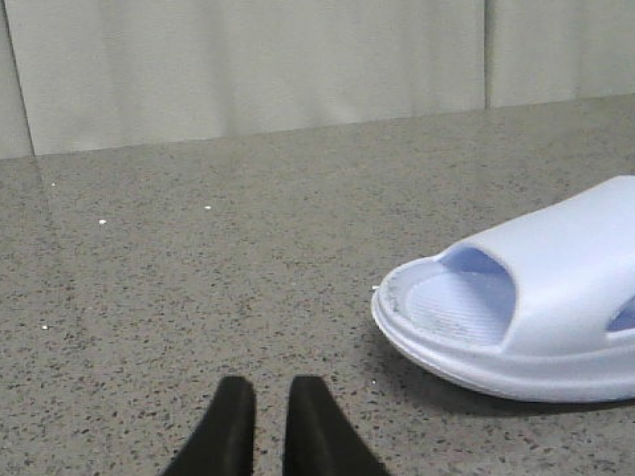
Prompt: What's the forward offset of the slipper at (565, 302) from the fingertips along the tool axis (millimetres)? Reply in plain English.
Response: That'd be 108 millimetres.

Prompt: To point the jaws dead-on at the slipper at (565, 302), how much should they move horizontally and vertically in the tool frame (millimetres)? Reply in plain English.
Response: The gripper should go 104 millimetres right and 30 millimetres down.

